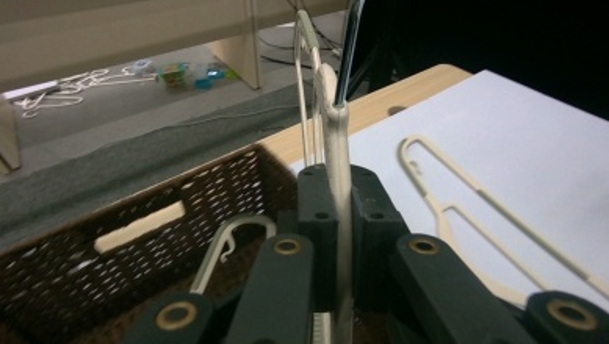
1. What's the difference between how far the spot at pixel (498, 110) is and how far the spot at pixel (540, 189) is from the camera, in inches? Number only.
5.7
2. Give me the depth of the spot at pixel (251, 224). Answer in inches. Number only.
15.8
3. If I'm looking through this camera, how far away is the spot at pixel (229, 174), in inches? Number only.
13.7
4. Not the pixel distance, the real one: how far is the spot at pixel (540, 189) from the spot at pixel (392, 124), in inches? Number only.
9.3
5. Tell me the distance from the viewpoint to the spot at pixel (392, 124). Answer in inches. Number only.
22.7
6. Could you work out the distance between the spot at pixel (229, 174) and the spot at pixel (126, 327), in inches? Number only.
7.0
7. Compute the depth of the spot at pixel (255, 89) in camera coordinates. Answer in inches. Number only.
76.8
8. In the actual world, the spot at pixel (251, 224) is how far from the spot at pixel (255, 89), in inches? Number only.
65.0
